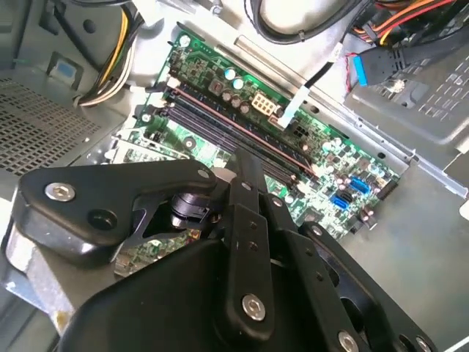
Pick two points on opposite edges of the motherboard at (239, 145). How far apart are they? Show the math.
Real size ~ 24.5 cm
Edges: (149, 95), (375, 221)
Size in pixels = sqrt((375 - 149)**2 + (221 - 95)**2) = 259 px
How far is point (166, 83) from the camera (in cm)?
22.3
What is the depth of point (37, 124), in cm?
18.4
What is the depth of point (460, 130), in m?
0.135
